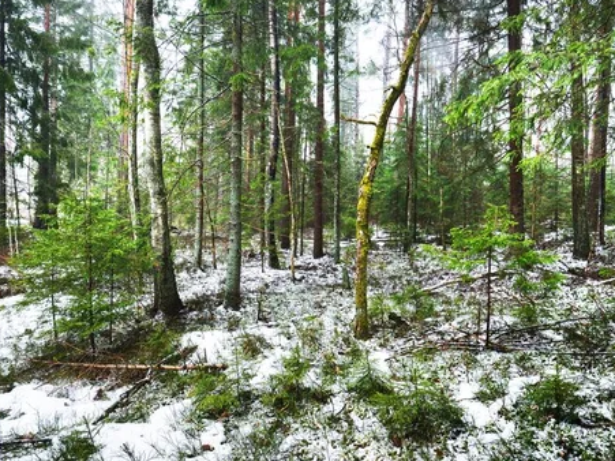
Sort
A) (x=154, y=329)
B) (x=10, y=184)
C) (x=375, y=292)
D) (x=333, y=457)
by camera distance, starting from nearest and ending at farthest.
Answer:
(x=333, y=457)
(x=154, y=329)
(x=375, y=292)
(x=10, y=184)

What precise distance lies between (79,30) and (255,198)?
52.9ft

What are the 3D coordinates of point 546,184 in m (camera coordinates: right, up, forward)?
(11.78, 2.24, 14.04)

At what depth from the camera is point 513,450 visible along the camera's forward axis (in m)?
2.71

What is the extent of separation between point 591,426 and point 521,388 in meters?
0.71

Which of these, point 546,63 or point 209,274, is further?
point 209,274

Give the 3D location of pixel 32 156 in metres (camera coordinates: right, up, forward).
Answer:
(-9.65, 2.66, 11.98)

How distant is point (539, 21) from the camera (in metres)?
4.90

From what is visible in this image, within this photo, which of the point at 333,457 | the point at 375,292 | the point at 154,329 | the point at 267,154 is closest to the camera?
the point at 333,457

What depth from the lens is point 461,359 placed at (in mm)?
4311

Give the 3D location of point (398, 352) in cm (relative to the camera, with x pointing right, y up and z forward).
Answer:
(146, -190, 476)

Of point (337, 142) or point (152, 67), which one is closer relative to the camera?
point (152, 67)

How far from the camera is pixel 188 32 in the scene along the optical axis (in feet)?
23.6

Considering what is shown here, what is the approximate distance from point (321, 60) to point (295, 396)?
975 centimetres

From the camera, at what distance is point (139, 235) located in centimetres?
832

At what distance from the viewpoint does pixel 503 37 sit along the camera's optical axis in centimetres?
734

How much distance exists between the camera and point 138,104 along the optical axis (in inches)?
262

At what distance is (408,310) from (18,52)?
16451mm

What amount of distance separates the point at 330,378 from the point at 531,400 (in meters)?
2.41

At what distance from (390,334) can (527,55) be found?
492 cm

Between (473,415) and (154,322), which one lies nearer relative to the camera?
(473,415)

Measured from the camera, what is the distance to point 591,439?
259 cm

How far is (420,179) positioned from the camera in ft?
50.8
